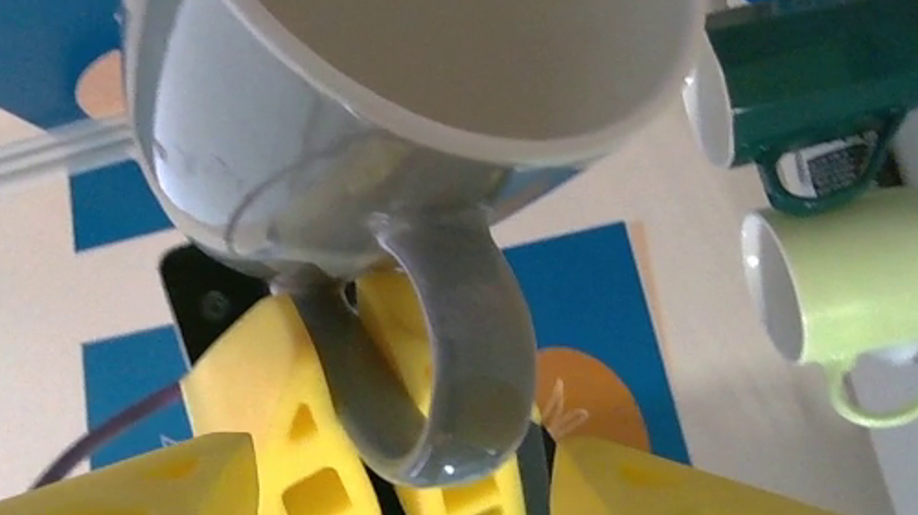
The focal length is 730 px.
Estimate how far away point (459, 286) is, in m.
0.09
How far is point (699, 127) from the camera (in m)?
0.42
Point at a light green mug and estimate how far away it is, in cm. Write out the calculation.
Pixel: (869, 286)
Edges: (864, 197), (864, 427)
Span in pixels = 427 - 197 = 230 px
Real span ≈ 11.3 cm
Distance from the camera = focal length × real span / span in pixels = 730 × 11.3 / 230 = 35.9 cm
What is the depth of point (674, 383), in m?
0.67
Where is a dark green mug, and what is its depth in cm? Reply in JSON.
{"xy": [814, 74], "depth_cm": 34.2}
